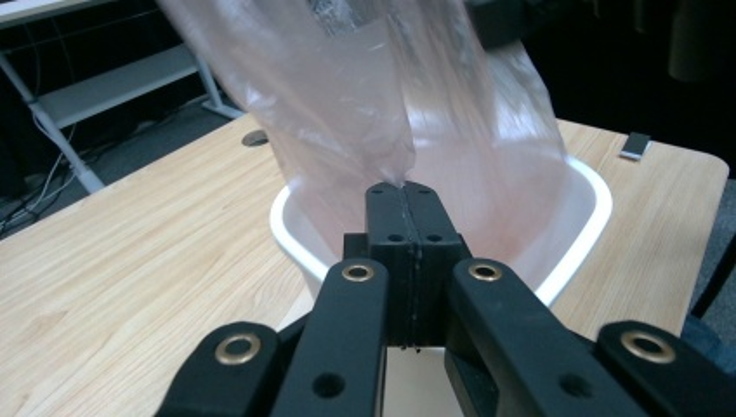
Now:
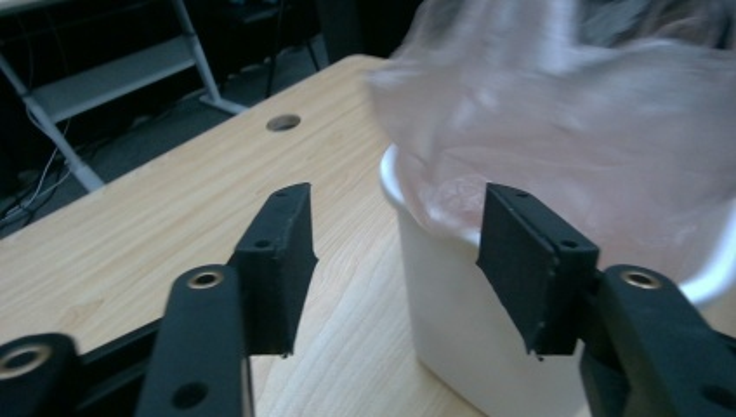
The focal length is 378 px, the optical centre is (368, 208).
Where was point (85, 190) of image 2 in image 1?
[87, 193]
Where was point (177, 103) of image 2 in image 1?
[180, 109]
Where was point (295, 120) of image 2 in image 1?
[270, 135]
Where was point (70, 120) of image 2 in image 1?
[75, 126]
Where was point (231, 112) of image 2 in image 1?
[231, 117]
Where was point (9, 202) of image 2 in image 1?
[15, 205]
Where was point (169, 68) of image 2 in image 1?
[171, 75]
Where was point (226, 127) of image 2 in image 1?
[204, 141]
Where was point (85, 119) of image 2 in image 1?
[90, 124]
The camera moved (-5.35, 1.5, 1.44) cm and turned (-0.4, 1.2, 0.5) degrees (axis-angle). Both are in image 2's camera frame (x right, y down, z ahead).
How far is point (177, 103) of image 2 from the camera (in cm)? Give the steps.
In image 1: (180, 109)
Lens distortion: small
Corrected for the turn = (180, 109) rotated by (0.4, -1.2, -0.5) degrees = (169, 107)
Shift in x = 169 - 177 = -8 px, too small to triangulate
Depth ~ 210.0 cm
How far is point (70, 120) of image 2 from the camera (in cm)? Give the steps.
In image 1: (75, 126)
Lens distortion: small
Corrected for the turn = (75, 126) rotated by (0.4, -1.2, -0.5) degrees = (61, 124)
Shift in x = 61 - 70 = -9 px, too small to triangulate
Depth ~ 175.5 cm
